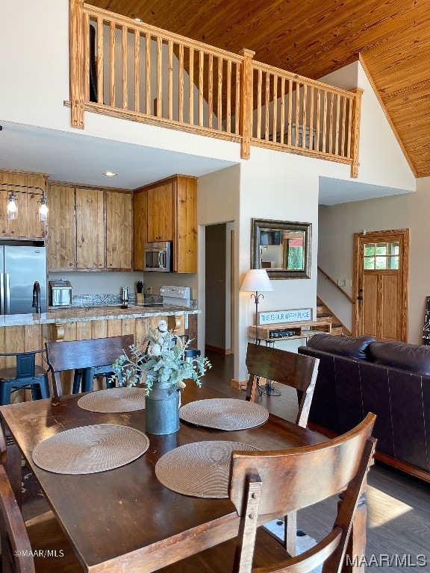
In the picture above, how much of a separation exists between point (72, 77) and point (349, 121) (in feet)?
12.7

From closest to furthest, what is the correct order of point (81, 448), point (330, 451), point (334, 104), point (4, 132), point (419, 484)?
point (330, 451) → point (81, 448) → point (419, 484) → point (4, 132) → point (334, 104)

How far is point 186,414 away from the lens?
1.76m

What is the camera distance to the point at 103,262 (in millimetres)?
6434

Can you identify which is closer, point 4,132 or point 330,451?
point 330,451

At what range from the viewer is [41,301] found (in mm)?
5387

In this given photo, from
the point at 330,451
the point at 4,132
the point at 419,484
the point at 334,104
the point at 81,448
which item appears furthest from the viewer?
the point at 334,104

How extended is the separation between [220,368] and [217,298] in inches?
61.6

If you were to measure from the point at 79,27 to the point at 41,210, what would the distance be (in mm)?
1740

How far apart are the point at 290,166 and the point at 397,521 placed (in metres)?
4.11

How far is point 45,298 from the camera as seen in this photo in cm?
544

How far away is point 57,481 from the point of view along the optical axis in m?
1.22

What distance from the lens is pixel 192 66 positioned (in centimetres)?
446

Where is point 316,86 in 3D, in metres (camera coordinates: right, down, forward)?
(1.31, -2.57, 5.39)

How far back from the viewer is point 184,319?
4.50 metres

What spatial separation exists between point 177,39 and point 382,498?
438 cm

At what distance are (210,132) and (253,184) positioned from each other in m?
0.80

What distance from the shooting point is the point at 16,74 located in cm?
350

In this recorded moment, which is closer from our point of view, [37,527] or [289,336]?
[37,527]

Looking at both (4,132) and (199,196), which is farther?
(199,196)

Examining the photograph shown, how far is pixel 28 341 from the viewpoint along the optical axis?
361 cm

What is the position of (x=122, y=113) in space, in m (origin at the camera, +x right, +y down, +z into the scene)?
(-0.88, -1.64, 3.98)

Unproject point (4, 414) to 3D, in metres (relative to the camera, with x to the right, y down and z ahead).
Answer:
(-0.89, 0.54, 1.77)
